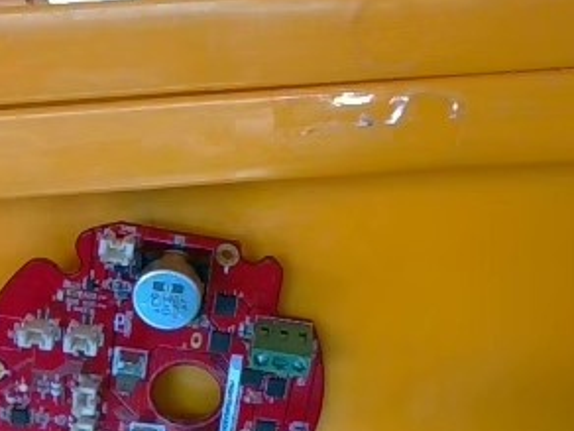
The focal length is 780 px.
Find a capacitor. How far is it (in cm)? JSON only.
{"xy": [168, 292], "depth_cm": 18.2}
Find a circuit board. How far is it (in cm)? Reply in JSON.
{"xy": [75, 376], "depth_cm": 20.3}
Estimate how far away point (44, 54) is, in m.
0.124
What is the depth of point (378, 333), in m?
0.214
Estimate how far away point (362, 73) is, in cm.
12.5
